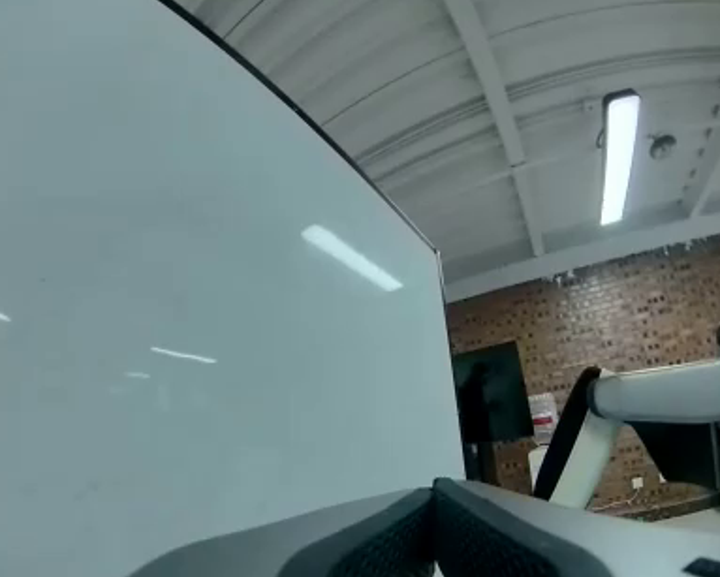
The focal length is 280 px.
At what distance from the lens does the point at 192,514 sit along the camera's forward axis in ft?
0.59

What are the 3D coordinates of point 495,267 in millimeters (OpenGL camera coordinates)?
(1432, 263, -2855)

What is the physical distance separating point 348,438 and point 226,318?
8.33 inches

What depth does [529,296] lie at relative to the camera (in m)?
2.53

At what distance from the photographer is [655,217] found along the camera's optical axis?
1934 mm

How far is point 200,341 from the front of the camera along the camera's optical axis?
0.25m

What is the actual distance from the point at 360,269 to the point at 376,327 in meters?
0.10

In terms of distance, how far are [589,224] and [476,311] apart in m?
1.51

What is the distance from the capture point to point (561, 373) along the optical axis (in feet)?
6.76

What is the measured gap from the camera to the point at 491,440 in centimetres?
161.1

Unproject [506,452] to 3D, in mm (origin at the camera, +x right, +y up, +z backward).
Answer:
(1256, -1437, -2007)

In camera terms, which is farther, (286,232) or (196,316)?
(286,232)

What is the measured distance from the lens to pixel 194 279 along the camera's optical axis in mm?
267

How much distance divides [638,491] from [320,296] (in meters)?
2.92

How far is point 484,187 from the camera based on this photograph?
2124mm

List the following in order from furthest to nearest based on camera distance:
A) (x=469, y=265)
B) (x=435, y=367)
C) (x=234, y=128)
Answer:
(x=469, y=265) > (x=435, y=367) > (x=234, y=128)

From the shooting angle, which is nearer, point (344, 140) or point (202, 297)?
point (202, 297)
